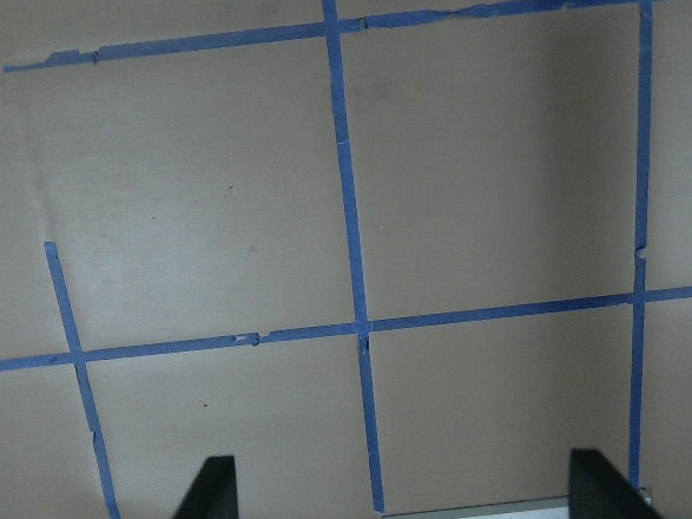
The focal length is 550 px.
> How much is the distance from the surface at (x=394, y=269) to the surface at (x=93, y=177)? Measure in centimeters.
Just about 25.2 cm.
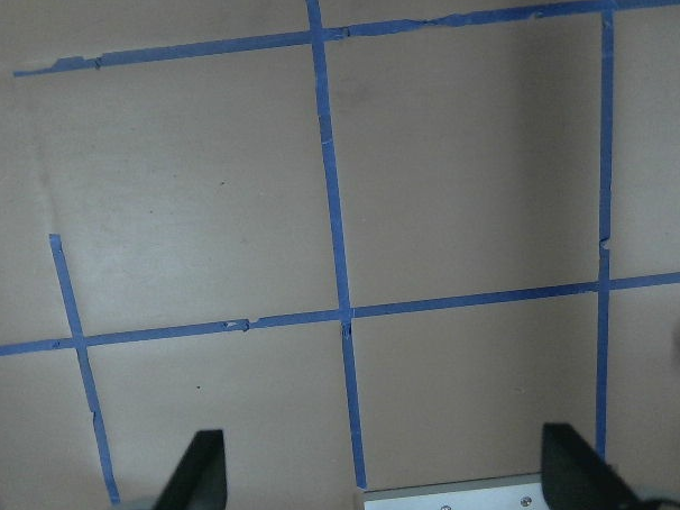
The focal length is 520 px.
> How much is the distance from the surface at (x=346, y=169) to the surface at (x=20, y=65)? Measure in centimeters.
Just about 27.9 cm.
